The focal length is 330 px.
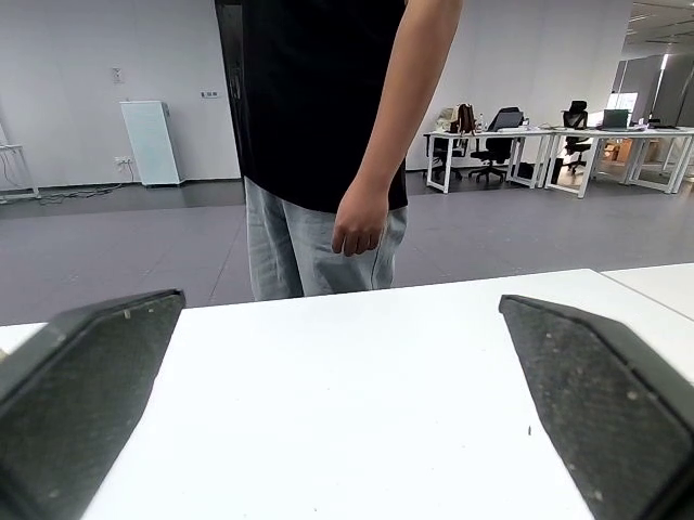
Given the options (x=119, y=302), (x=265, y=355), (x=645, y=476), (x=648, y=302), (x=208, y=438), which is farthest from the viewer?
(x=648, y=302)

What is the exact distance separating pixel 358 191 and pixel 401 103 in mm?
136

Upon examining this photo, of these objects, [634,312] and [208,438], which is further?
[634,312]

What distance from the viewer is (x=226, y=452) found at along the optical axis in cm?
22.0

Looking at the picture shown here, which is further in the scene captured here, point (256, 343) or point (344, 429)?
point (256, 343)

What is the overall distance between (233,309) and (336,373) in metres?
0.166

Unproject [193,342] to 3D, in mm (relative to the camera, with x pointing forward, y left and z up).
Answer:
(329, 151, -63)

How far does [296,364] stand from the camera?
0.299 m

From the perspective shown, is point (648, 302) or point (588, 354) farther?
point (648, 302)

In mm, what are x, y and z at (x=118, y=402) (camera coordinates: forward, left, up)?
(72, 49, -27)

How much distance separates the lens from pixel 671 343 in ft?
1.048

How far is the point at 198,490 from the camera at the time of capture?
0.198 m

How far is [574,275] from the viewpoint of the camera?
46.2cm

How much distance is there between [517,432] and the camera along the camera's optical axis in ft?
0.752

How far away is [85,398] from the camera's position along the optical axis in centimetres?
6.2

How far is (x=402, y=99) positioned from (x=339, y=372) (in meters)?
0.395

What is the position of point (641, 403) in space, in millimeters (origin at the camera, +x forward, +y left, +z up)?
(53, -48, -20)

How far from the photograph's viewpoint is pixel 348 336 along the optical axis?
337 millimetres

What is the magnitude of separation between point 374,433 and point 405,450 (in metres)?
0.023

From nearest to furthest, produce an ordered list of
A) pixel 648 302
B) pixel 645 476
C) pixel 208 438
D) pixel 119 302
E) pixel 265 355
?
pixel 645 476
pixel 119 302
pixel 208 438
pixel 265 355
pixel 648 302

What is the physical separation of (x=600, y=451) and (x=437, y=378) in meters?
0.226

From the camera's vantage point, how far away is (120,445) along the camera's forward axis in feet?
0.242

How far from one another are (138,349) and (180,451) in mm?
184
